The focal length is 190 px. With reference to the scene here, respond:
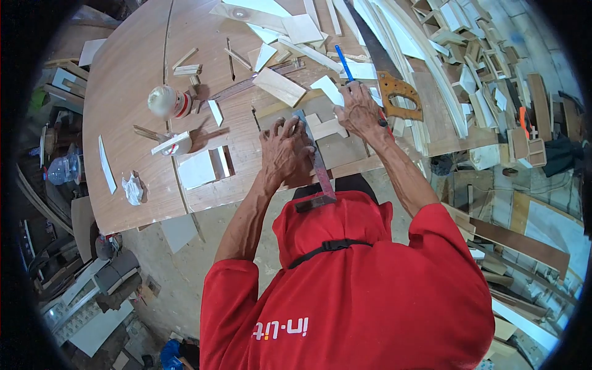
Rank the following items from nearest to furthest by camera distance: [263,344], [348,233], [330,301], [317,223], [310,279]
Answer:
[263,344]
[330,301]
[310,279]
[348,233]
[317,223]

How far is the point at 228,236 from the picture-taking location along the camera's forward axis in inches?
13.05

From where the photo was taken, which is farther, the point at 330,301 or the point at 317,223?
the point at 317,223

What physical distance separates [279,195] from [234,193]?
74.8 centimetres

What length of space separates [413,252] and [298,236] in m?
0.261

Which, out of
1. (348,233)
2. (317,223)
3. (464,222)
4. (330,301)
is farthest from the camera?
(464,222)

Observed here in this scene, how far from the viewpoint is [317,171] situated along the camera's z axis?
0.478 meters

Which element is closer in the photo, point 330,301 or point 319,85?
point 330,301

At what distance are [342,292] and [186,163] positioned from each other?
1.609 ft

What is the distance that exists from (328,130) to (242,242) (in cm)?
32.6

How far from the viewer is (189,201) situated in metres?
0.511

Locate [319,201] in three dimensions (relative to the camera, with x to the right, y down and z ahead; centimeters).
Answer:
(3.5, 2.7, 51.1)

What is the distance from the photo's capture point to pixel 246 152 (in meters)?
0.485

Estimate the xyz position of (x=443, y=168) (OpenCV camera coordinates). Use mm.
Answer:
(1069, -175, 1187)

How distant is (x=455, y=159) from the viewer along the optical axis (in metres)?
1.179

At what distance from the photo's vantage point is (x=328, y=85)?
42.5 centimetres

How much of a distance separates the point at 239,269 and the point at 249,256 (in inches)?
1.66

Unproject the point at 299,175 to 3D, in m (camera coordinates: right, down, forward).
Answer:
(-0.018, -0.040, 0.484)

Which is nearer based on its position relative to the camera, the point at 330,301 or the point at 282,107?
the point at 330,301

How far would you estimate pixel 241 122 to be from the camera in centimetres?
46.8

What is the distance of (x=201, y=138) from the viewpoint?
1.542ft

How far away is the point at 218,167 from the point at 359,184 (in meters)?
0.512

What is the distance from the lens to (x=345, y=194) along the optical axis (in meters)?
0.564
